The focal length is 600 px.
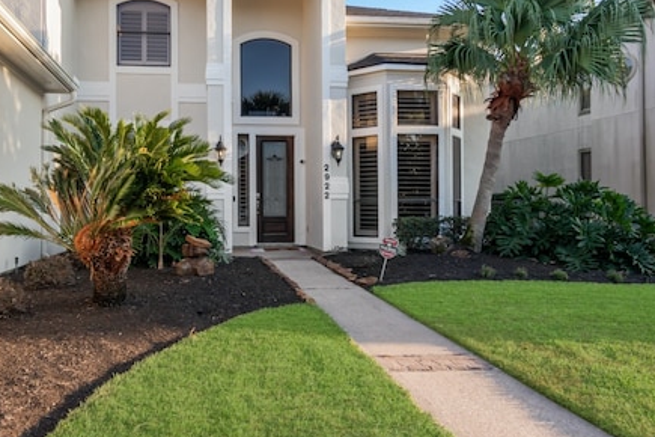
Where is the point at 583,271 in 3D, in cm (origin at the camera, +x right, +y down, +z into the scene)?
(429, 89, 1033)

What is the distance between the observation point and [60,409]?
3.73 m

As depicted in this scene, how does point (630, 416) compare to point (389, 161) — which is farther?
point (389, 161)

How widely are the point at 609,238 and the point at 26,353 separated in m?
9.55

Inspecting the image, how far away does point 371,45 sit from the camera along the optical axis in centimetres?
1460

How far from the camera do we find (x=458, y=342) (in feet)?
18.8

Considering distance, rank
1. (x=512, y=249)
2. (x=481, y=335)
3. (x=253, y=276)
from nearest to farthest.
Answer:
1. (x=481, y=335)
2. (x=253, y=276)
3. (x=512, y=249)

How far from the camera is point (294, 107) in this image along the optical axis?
13934 mm

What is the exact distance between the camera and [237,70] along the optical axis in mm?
13613

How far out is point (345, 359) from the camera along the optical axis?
493cm

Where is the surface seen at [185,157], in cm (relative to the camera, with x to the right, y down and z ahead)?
(-155, -67, 650)

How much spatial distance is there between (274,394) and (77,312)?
10.2 feet

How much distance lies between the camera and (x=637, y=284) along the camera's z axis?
9538 millimetres

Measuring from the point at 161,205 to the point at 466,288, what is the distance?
443 cm

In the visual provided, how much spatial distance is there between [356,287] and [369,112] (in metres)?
5.31

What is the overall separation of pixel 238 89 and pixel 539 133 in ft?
39.2

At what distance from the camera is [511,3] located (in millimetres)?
10067

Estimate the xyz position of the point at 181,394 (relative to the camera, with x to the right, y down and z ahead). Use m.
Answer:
(-0.96, 1.15, 3.95)

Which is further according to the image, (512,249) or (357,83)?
(357,83)

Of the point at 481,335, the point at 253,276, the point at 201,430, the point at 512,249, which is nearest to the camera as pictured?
the point at 201,430

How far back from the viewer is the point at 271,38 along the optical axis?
1387cm

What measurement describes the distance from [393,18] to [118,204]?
32.9 ft

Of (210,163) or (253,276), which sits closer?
(210,163)
